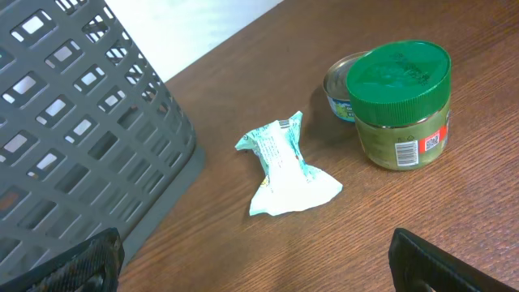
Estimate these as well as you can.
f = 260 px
Seen from the reverse side of a transparent slide of this photo, which side of the teal packet at <298, 186> is the green-lidded jar on: left or right?
Answer:
left
If columns are counted from the image's right edge, is the teal packet at <298, 186>'s column number minus the green-lidded jar's positive or negative?
Answer:
positive
To crop the teal packet at <298, 186> out of the photo while keeping the green-lidded jar, which edge should you trim from: top or bottom?
Answer:
bottom
